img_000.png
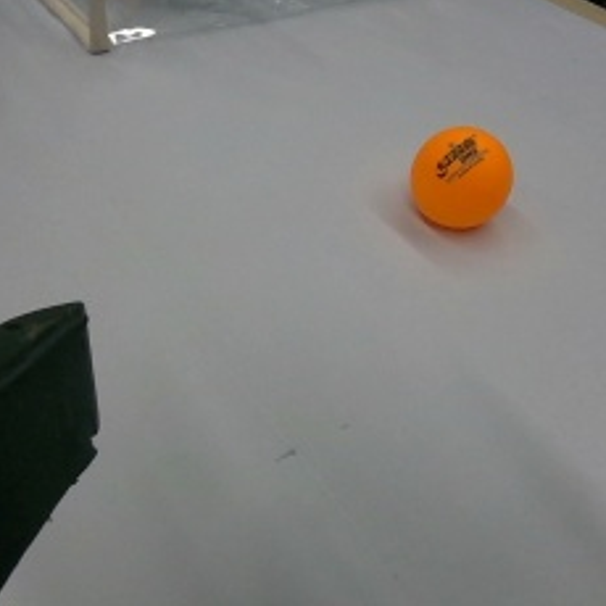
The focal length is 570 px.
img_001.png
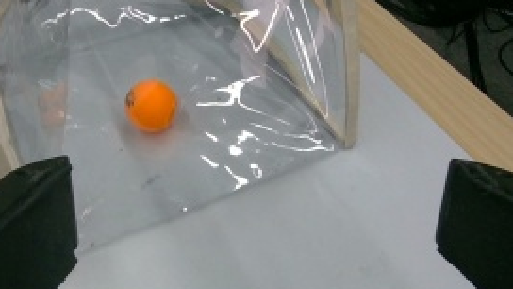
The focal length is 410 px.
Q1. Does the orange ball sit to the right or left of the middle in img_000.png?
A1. right

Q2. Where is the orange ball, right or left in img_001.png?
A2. left

